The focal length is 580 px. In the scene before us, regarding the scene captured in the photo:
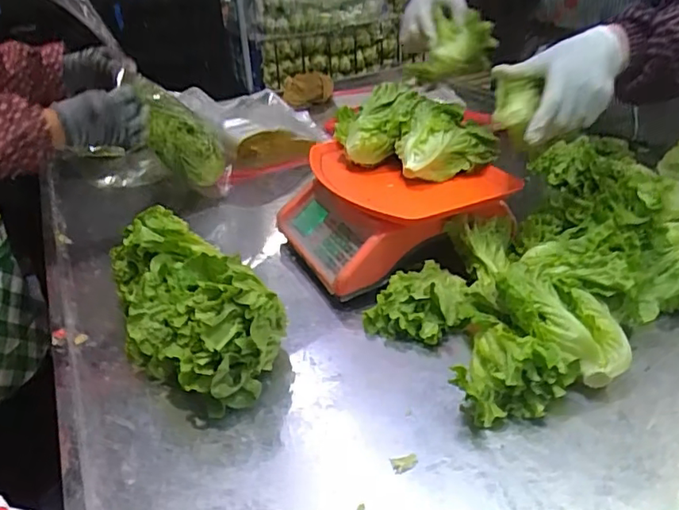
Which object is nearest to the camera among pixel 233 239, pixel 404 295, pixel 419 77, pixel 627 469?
pixel 627 469

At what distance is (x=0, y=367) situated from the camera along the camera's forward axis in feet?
3.41

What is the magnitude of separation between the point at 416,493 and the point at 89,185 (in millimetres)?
1030

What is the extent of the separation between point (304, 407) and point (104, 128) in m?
0.53

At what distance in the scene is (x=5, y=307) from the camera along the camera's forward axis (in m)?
1.07

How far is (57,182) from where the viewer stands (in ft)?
3.89

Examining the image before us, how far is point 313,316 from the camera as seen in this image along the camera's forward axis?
0.80 meters

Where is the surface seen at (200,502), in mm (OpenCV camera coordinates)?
(-130, 231, 542)

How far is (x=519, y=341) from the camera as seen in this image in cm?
62.3

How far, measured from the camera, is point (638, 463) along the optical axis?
1.837 feet

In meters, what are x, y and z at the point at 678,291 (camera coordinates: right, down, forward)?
(0.422, 0.046, 0.738)

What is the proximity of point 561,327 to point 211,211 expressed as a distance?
647 millimetres

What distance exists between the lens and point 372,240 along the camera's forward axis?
79.2 centimetres

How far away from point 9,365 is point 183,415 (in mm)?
620

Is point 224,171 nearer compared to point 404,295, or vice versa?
point 404,295

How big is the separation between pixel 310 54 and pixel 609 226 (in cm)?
191.7

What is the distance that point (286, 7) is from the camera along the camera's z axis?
7.113 feet

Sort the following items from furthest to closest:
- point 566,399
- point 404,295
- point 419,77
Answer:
point 419,77 > point 404,295 > point 566,399

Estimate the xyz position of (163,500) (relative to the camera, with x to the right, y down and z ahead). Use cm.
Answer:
(-16.6, 23.1, 54.6)

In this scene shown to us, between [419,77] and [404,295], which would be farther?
[419,77]

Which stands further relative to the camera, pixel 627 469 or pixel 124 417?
pixel 124 417

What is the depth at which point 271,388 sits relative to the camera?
67.4 cm

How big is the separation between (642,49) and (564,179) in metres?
0.38
